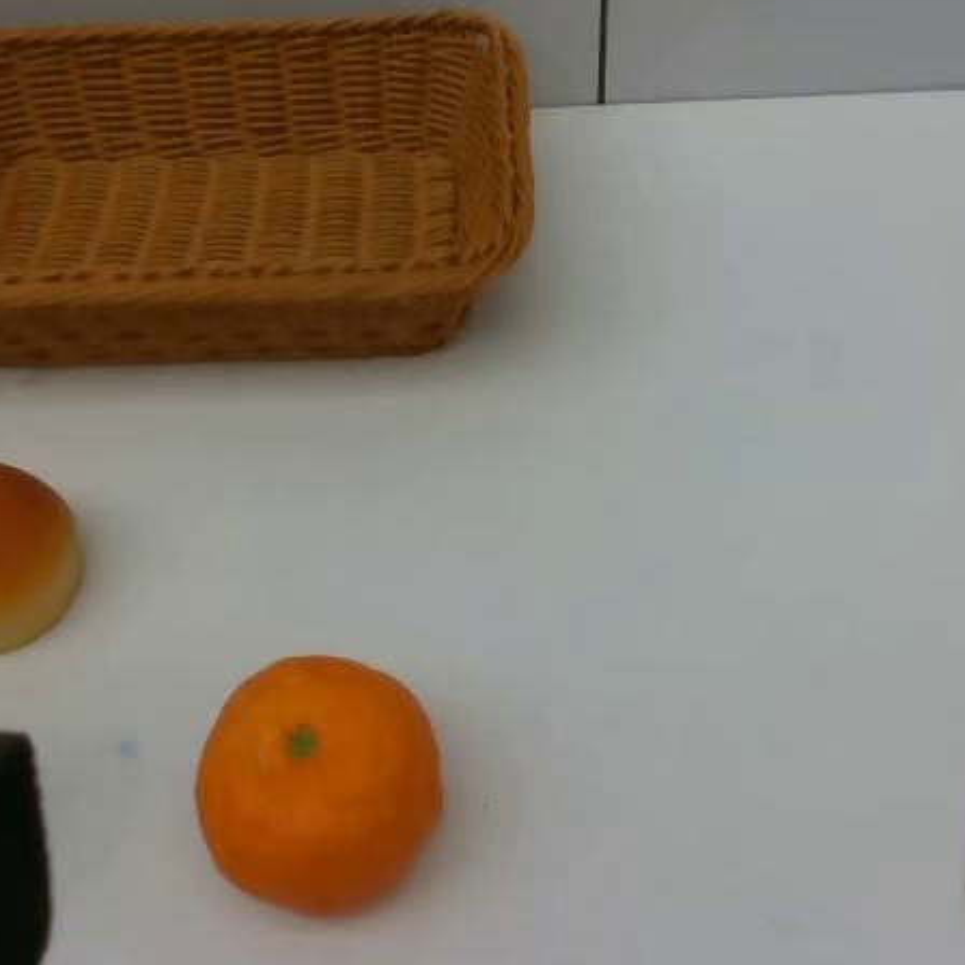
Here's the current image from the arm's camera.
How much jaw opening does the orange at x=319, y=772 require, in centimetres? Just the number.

6.9

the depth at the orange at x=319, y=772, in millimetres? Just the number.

363

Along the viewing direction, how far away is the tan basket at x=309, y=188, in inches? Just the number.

24.4

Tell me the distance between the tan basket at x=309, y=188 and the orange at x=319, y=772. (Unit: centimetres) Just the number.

33.4

